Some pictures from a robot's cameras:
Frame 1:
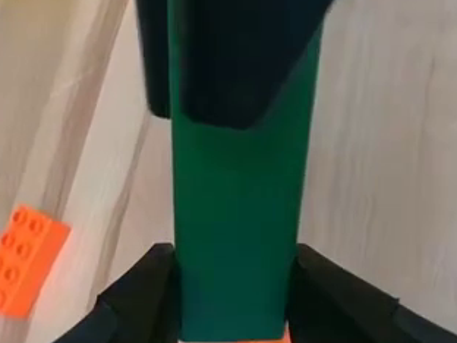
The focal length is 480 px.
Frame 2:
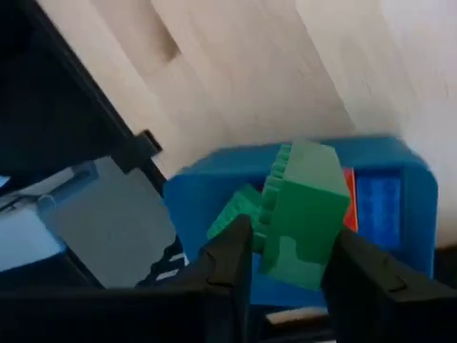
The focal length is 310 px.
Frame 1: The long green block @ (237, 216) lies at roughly 3.6in from the camera.
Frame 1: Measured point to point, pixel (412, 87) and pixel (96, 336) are 8.9in apart.
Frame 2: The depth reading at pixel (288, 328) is 13.7in.
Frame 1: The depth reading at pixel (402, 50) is 10.2in.
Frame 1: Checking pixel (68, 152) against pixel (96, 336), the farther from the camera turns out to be pixel (68, 152).
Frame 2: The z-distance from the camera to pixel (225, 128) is 10.5in.
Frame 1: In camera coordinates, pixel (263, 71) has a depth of 2.6in.
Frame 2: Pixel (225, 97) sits 10.0in from the camera.
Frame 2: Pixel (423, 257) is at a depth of 7.9in.
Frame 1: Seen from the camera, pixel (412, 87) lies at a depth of 9.8in.
